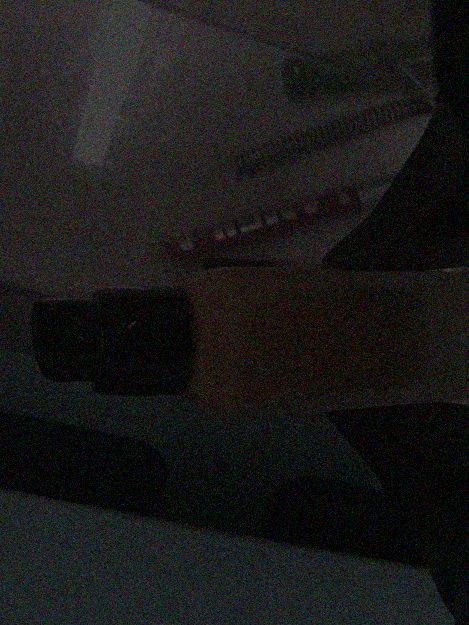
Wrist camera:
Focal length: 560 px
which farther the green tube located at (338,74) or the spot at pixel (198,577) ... The green tube located at (338,74)
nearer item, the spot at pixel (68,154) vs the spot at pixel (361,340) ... The spot at pixel (361,340)
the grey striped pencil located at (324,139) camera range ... 25 centimetres
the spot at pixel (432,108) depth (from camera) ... 25 centimetres
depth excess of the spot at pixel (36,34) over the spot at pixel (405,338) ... 11 centimetres
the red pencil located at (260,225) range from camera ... 26 centimetres
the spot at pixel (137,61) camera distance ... 24 centimetres
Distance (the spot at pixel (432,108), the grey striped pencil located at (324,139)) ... 5 centimetres
